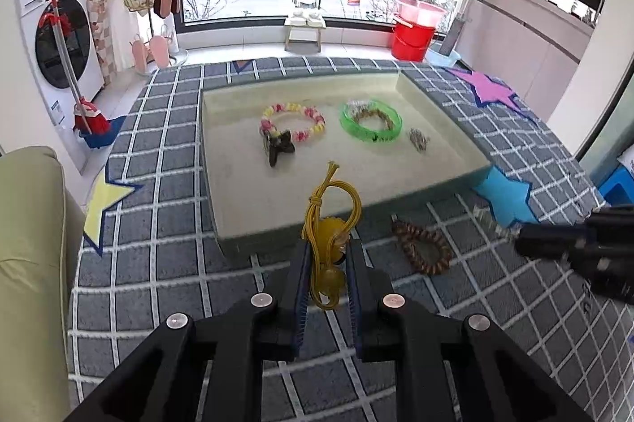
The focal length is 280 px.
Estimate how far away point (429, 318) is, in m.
0.070
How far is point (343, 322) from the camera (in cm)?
17.9
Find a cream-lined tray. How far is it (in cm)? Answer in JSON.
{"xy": [259, 202], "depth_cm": 23.7}
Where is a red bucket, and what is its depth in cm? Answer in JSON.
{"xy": [411, 38], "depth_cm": 173.7}
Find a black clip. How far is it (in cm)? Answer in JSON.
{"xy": [275, 144], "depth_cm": 26.6}
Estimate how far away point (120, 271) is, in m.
0.172
